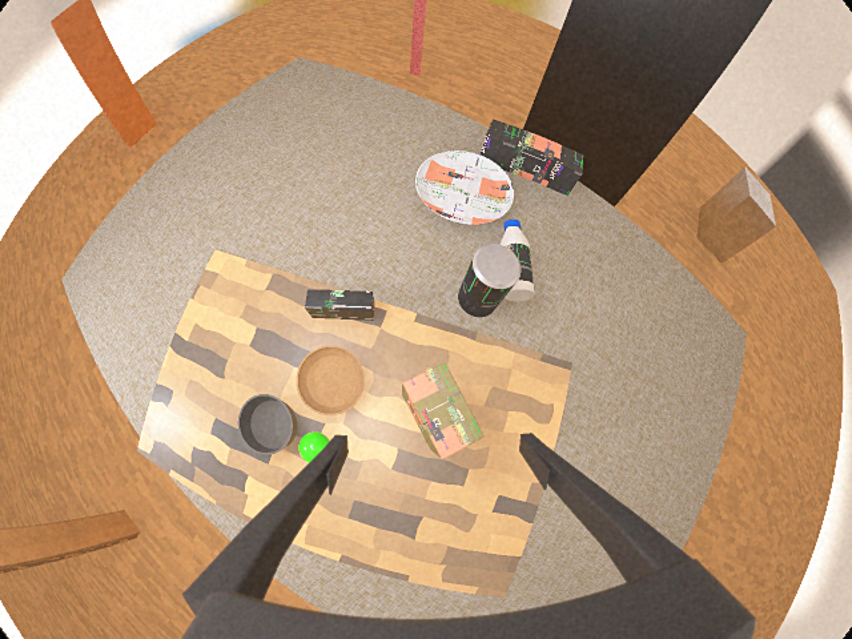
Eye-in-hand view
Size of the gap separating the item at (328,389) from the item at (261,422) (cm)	2.2 cm
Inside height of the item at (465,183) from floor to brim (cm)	1.7 cm
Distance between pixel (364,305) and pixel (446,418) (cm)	20.6 cm
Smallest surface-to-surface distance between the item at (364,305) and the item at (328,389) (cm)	4.6 cm
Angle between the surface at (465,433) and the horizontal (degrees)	0 degrees
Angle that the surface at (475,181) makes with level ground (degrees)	0 degrees
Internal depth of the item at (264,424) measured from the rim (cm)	3.1 cm
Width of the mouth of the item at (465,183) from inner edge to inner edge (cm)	18.4 cm
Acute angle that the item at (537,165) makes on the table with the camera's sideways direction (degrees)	20 degrees
